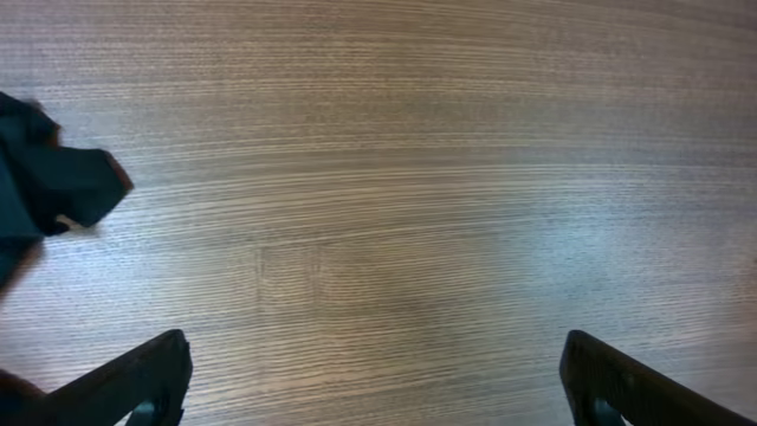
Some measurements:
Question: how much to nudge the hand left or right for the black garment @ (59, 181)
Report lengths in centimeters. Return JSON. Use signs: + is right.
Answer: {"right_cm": -17.9}

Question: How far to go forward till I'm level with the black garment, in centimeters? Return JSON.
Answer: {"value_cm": 12.9}

